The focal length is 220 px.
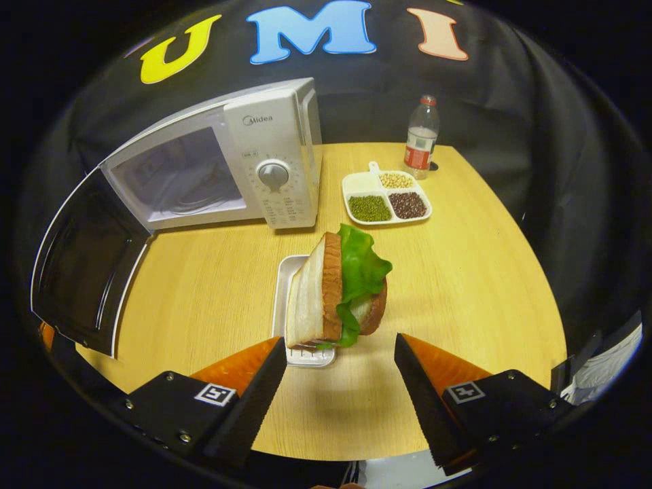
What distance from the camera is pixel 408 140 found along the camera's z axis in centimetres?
37.4

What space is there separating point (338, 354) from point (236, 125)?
12.92 inches

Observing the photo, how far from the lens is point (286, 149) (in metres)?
0.229

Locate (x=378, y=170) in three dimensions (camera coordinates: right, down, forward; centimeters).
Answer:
(11.4, -18.6, 44.3)

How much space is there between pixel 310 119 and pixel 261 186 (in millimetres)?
137

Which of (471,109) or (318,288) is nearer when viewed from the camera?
(318,288)

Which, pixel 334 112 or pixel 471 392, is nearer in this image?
pixel 471 392

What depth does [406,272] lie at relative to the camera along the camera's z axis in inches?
11.72

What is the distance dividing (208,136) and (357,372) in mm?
404

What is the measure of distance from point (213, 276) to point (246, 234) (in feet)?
0.346

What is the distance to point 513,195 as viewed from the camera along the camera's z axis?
2.023ft

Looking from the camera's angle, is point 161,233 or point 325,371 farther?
point 161,233

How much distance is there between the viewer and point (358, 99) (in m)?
0.467

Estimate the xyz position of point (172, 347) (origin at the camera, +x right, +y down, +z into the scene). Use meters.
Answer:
(-0.255, 0.187, 0.248)

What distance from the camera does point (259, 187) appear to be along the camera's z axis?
0.276m

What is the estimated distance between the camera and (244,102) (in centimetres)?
17.3

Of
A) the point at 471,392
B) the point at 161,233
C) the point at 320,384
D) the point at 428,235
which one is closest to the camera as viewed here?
the point at 471,392

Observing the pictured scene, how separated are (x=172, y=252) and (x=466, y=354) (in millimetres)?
559

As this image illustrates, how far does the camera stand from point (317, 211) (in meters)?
0.365

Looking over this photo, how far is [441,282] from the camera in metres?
0.280

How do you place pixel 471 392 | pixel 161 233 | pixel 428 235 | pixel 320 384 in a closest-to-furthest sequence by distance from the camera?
pixel 471 392 → pixel 320 384 → pixel 428 235 → pixel 161 233

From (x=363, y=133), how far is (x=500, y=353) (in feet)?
2.185

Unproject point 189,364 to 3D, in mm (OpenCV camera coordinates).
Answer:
(-213, 203, 231)
